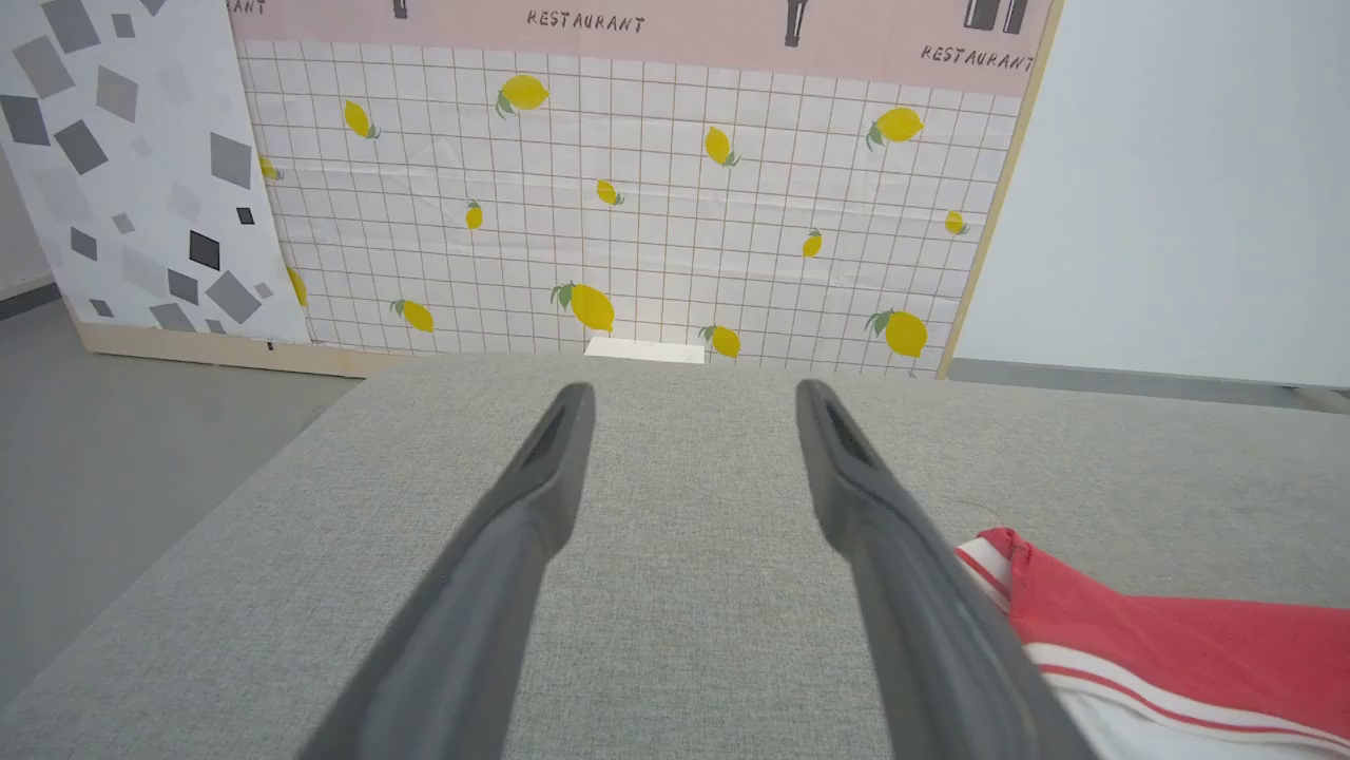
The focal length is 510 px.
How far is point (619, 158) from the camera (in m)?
0.844
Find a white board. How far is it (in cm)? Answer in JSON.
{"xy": [1169, 260], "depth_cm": 103.8}
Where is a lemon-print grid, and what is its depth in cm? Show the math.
Location: (696, 265)
Edges: (273, 192), (981, 232)
Apparent size = √((981 − 273)² + (232 − 192)²) = 709 px
Physical size ≈ 124.6 cm
Depth = focal length × physical size ÷ apparent size = 510 × 124.6 ÷ 709 = 89.6 cm
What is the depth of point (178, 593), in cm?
24.3
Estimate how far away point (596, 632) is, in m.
0.225
